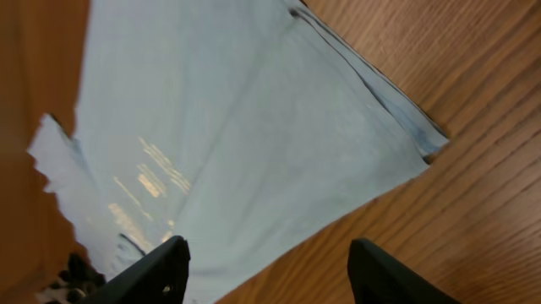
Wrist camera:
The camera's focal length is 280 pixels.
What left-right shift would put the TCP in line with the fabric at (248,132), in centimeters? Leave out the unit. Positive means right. -2.0
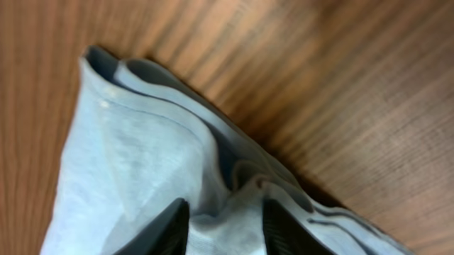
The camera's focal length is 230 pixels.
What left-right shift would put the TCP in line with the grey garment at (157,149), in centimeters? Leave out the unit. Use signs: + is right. -3.4
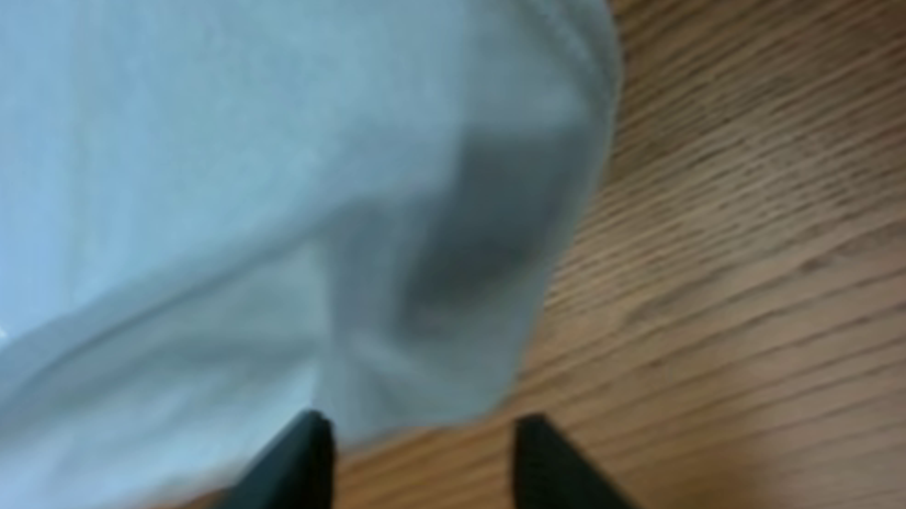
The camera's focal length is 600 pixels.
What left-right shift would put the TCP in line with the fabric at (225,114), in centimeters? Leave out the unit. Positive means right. -5.3
